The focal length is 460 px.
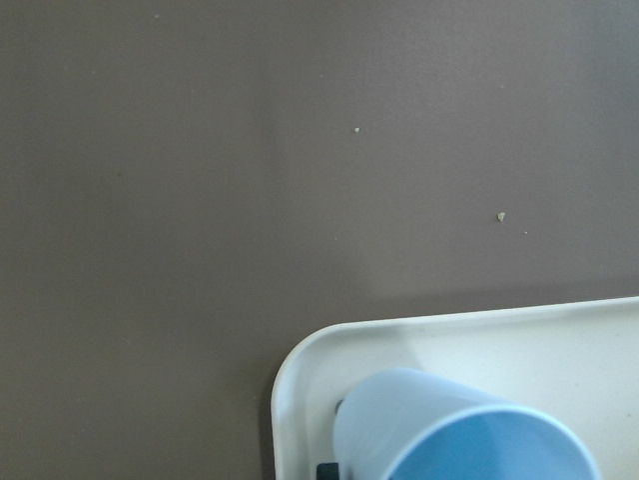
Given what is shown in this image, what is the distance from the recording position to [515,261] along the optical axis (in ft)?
0.764

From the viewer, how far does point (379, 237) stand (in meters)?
0.224

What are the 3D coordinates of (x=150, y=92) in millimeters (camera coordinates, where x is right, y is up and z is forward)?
(-78, 69, 213)

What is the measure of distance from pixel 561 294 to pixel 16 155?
266 mm

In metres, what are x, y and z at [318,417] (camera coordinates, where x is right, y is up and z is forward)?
(-0.001, -0.081, 0.215)

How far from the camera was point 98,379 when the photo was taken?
0.205m

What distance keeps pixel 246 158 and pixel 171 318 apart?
81mm

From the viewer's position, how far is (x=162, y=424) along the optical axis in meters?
0.207

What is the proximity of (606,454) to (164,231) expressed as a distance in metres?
0.243

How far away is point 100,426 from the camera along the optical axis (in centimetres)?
20.4

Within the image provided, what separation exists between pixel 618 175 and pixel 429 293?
0.395 ft

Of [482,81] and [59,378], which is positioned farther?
[482,81]

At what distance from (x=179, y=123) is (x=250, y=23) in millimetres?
59

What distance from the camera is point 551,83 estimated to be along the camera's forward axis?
24.0 cm

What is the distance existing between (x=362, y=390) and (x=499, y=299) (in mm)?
82

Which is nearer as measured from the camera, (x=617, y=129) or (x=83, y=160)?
(x=83, y=160)

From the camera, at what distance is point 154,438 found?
0.678 ft

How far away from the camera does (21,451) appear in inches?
7.84

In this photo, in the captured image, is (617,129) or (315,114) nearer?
(315,114)

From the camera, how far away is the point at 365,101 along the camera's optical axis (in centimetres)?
22.7

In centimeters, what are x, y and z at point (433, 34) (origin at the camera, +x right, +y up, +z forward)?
(5.7, 10.4, 23.3)
